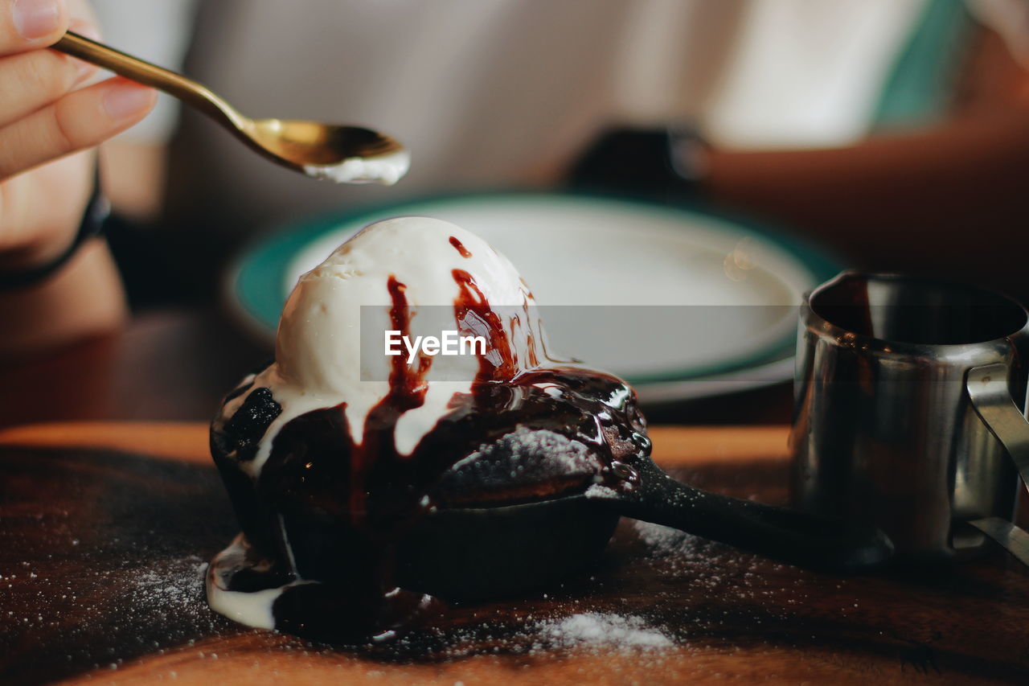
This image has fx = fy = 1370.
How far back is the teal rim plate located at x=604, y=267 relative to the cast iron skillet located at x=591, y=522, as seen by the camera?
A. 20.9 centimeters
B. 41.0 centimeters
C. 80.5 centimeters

A.

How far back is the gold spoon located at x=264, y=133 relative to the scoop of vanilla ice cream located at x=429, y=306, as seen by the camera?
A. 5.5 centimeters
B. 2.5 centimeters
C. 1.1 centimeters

A.

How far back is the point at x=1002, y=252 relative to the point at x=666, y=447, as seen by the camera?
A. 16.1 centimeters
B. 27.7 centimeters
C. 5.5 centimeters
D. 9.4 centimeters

A.

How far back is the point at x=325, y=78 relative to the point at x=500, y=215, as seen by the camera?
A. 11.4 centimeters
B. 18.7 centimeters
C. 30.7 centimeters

B.

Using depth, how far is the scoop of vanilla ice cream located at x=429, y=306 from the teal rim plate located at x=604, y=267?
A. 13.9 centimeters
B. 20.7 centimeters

B.

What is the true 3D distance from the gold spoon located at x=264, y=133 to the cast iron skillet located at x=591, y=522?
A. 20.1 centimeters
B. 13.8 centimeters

B.

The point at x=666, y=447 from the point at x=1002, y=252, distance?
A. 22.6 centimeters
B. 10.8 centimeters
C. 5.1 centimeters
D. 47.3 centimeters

A.

